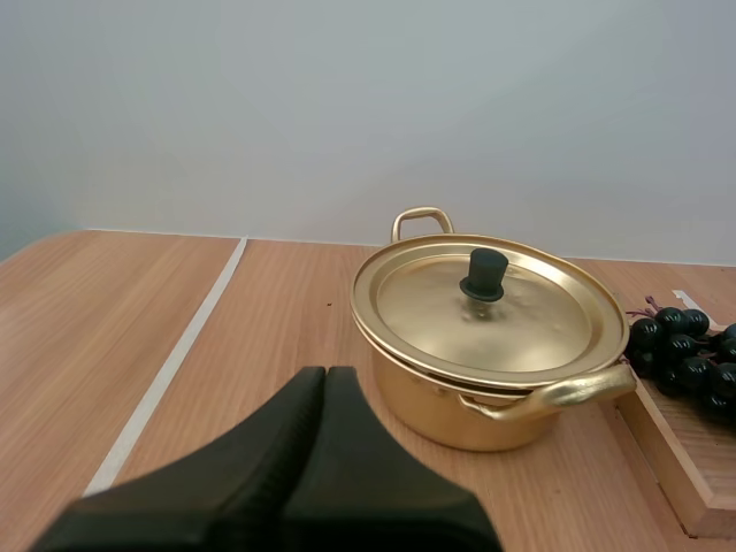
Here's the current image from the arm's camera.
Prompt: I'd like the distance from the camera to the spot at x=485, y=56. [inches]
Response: Around 15.4 inches.

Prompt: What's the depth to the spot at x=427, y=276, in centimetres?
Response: Around 30.5 centimetres.

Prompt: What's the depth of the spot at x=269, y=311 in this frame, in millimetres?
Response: Around 385 millimetres.

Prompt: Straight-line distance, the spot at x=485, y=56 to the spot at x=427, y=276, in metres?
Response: Around 0.221 metres.

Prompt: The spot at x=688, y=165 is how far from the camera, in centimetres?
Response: Around 43.8 centimetres.

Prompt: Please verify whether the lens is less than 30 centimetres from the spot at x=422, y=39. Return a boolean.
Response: False

